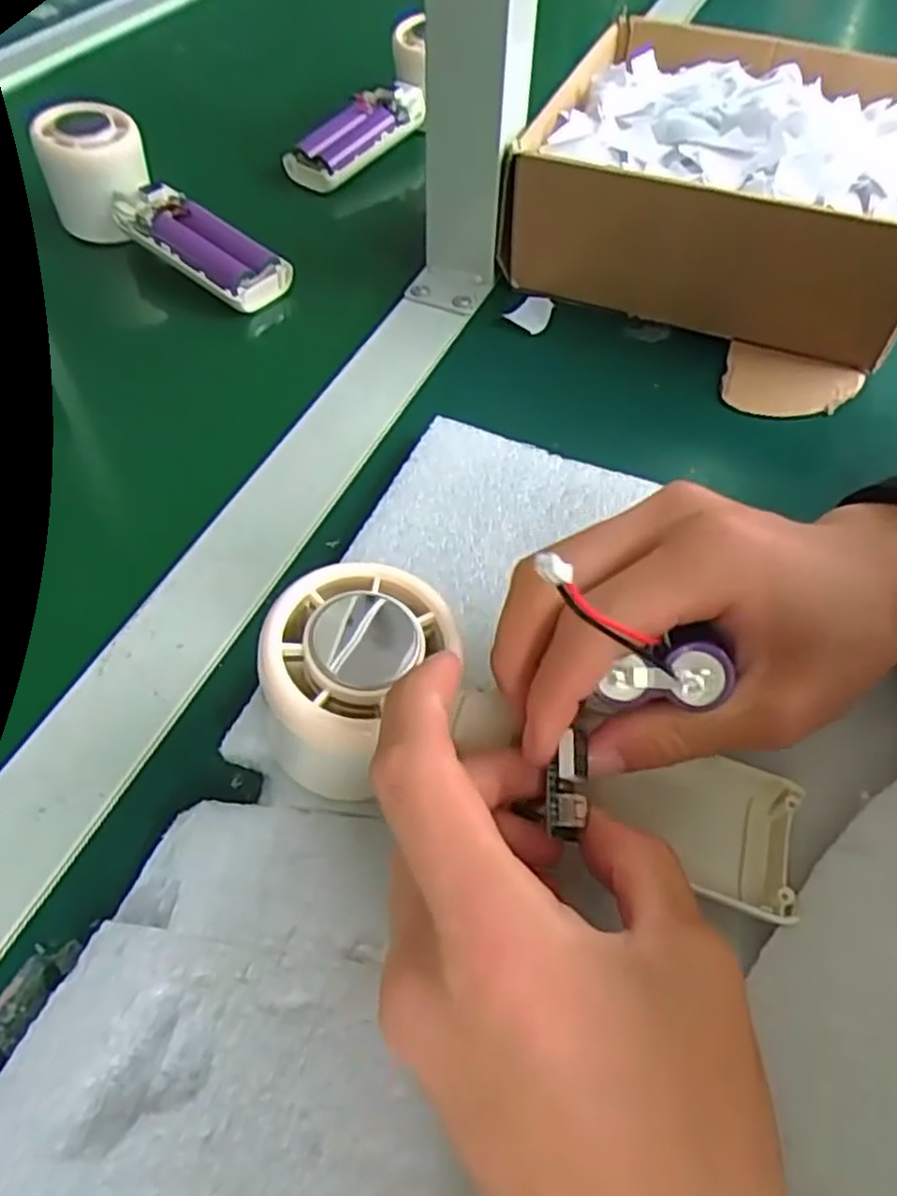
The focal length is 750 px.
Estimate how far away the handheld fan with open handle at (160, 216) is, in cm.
42.5
